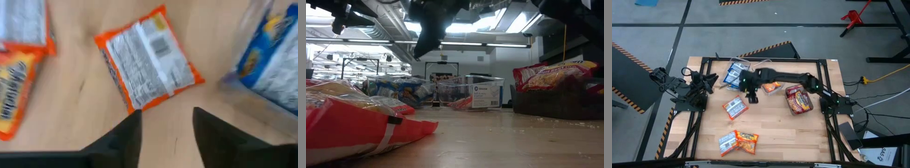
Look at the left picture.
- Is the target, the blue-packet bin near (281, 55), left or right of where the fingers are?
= right
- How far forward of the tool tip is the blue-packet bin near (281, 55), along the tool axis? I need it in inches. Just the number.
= 2.9
